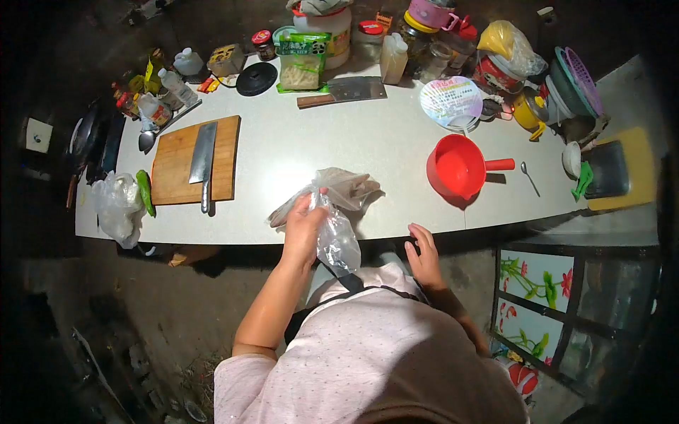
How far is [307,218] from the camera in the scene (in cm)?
32.0

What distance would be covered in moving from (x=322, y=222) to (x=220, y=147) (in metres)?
0.488

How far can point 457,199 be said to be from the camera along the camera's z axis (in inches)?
23.57

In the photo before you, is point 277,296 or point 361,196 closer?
point 277,296

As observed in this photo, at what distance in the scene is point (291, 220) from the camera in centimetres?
32.3

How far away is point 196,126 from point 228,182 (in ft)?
0.913

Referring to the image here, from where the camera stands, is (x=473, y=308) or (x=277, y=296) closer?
(x=277, y=296)

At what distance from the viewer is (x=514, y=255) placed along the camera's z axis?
1059 mm

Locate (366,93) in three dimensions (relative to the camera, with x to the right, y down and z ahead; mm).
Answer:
(73, -369, 631)

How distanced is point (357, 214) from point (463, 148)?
14.45 inches

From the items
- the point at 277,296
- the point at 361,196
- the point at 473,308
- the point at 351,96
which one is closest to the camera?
the point at 277,296

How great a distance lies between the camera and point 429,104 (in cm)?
62.2

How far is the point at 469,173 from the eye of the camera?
0.591 meters

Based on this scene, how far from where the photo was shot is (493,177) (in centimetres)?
60.4

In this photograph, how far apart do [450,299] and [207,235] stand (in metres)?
0.698

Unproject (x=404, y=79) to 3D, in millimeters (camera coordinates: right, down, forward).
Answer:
(211, -441, 635)

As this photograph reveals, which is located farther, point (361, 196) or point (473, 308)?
point (473, 308)

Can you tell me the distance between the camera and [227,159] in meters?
0.580

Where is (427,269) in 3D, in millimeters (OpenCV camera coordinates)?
(172, 129, 411)

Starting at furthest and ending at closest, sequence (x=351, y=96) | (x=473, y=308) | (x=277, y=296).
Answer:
1. (x=473, y=308)
2. (x=351, y=96)
3. (x=277, y=296)

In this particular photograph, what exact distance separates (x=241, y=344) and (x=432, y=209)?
581mm

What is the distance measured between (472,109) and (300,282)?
71.6 cm

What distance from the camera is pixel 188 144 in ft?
1.927
